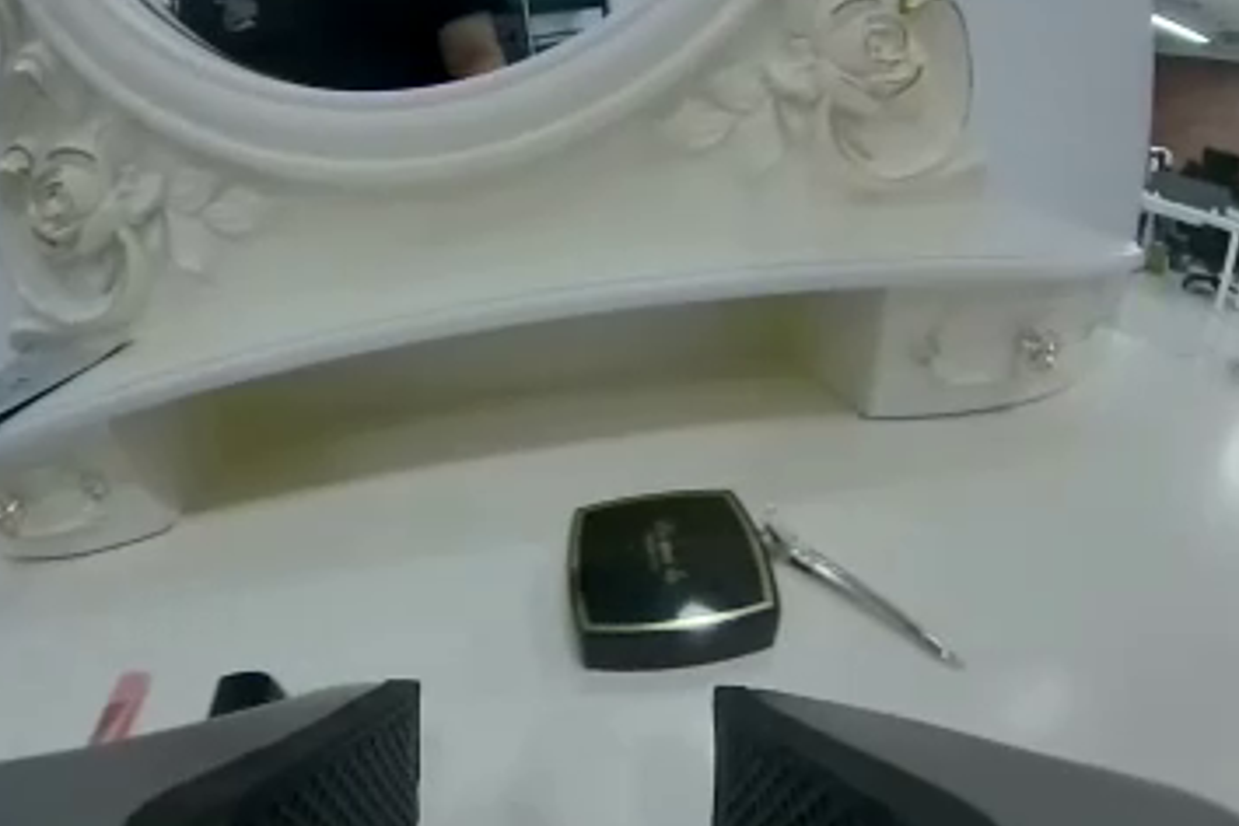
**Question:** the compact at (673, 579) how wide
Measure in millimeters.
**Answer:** It's about 67 millimeters across.

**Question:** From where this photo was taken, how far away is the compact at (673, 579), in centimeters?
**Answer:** About 16.5 centimeters.

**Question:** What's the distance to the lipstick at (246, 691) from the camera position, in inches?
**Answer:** It's roughly 5.6 inches from the lens.

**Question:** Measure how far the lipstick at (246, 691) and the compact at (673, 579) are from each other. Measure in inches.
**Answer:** approx 5.5 inches

